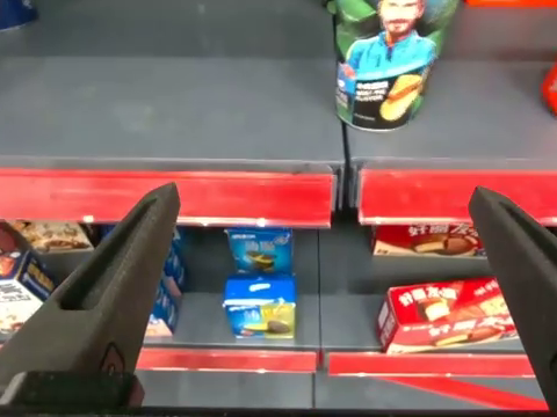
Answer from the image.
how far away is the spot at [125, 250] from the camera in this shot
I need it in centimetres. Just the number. 9.3
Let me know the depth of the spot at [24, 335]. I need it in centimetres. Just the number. 7.2
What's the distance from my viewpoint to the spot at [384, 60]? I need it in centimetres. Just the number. 24.1
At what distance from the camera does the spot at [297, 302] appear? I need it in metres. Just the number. 0.617
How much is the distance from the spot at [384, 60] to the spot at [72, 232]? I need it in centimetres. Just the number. 59.8
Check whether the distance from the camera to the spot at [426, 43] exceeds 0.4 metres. nope
